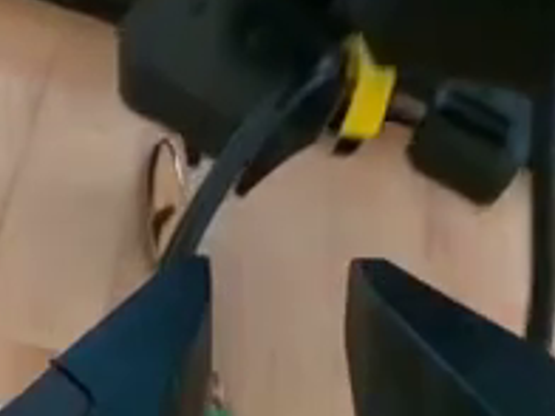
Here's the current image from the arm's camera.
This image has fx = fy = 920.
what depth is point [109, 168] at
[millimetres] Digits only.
384
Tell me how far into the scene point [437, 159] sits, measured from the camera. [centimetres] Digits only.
28.9
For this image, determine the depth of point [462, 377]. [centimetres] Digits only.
7.6
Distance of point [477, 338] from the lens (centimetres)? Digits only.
8.5
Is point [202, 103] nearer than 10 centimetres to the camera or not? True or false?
False.
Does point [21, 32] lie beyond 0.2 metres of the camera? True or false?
True.
